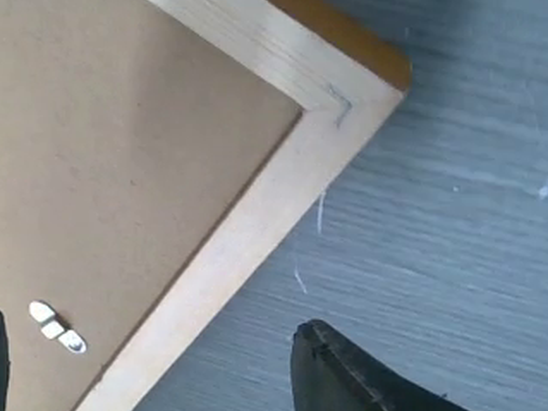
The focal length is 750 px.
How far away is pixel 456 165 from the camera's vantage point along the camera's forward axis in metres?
0.189

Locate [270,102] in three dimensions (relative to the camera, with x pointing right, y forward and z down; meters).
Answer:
(-0.001, 0.181, -0.025)

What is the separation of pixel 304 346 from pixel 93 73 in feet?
0.313

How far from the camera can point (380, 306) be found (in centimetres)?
21.6

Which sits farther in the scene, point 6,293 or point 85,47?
point 6,293

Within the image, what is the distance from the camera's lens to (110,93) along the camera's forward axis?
19.0 cm

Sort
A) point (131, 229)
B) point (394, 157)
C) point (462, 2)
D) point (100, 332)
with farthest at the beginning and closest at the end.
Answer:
point (100, 332) → point (131, 229) → point (394, 157) → point (462, 2)

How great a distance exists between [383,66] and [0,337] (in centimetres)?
9.6

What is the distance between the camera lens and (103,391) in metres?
0.241

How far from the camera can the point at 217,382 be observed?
9.65 inches

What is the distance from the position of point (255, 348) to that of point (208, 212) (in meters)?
0.054

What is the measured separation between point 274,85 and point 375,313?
0.252 ft

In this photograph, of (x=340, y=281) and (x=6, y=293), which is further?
(x=6, y=293)

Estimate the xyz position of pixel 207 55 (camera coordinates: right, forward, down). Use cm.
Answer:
(-1.6, 17.9, -3.6)

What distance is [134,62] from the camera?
185 millimetres

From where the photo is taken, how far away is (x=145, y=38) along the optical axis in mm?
181

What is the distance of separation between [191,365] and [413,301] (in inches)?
3.03

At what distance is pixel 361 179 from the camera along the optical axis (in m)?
0.197

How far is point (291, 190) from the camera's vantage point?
0.181 m

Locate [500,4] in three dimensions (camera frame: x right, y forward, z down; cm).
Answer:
(4.7, 16.9, -4.3)

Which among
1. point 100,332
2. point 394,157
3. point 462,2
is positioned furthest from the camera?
point 100,332

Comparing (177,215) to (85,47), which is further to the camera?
(177,215)
